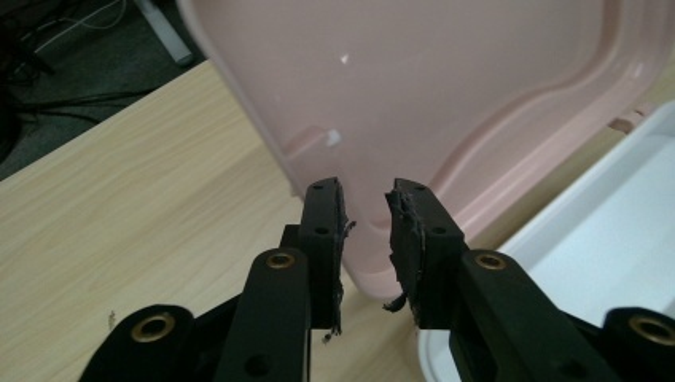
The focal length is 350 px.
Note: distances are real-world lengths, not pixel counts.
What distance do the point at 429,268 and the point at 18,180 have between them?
1.526ft

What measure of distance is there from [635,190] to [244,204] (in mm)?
353

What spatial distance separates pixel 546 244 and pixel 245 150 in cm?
29.2

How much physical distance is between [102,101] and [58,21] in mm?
557

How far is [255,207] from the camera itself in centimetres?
32.9

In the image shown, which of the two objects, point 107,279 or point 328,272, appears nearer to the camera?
point 328,272

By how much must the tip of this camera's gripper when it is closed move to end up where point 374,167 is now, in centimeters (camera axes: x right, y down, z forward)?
(0.9, -1.8, 6.2)

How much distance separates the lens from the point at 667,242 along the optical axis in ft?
0.917

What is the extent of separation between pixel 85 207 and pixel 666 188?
0.544 metres

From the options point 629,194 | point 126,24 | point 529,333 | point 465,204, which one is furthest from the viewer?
point 126,24

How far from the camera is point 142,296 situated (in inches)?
11.85

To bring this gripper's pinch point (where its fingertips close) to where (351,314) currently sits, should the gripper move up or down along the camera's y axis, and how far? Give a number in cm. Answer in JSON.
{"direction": "down", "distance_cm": 9.5}

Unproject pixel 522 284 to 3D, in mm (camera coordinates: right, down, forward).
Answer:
(34, 17, 63)

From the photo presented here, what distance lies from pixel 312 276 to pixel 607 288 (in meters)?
0.295

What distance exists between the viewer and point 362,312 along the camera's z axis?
0.281 meters

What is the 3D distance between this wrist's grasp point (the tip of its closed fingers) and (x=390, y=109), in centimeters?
7.3

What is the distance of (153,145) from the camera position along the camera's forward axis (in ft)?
1.221

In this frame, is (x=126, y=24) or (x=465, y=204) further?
(x=126, y=24)

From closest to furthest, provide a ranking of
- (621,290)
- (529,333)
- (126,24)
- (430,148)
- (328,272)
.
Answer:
(529,333)
(328,272)
(430,148)
(621,290)
(126,24)

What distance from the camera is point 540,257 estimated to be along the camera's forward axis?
11.05 inches

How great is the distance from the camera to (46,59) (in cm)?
140.0

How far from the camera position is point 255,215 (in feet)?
1.069

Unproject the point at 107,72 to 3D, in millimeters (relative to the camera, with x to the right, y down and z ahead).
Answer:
(-893, -461, 1337)

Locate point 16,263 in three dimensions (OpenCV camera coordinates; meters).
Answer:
(-0.303, 0.070, 0.325)

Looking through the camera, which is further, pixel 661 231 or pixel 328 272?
pixel 661 231

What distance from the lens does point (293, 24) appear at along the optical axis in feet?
0.445

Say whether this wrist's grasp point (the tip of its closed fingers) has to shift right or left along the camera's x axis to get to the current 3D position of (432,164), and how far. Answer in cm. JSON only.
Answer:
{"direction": "right", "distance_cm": 4.2}
